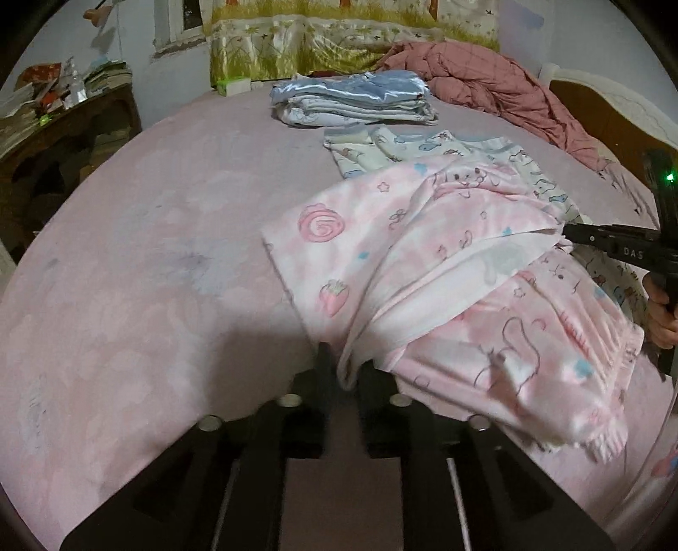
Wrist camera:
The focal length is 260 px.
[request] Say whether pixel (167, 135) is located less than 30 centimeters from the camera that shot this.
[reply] nope
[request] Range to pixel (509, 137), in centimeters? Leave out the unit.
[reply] 50
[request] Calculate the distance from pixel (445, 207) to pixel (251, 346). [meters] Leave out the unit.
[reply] 0.14
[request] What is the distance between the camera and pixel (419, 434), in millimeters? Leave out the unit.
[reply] 61
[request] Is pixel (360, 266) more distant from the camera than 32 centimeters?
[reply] nope
